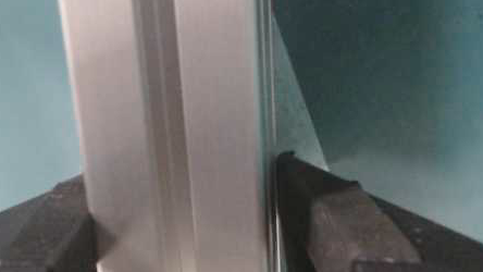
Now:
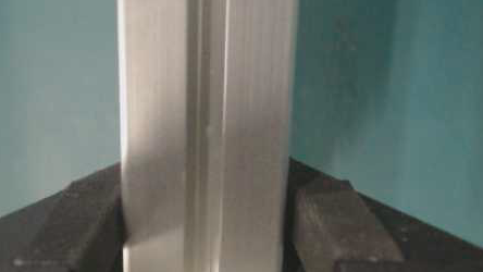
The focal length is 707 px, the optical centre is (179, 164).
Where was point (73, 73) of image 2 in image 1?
hidden
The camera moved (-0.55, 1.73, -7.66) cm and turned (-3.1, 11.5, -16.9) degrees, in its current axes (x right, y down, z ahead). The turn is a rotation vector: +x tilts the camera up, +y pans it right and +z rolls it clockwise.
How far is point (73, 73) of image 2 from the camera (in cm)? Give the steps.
Same point in image 1: hidden, so can't triangulate
Depth by eye ≈ 24.3 cm
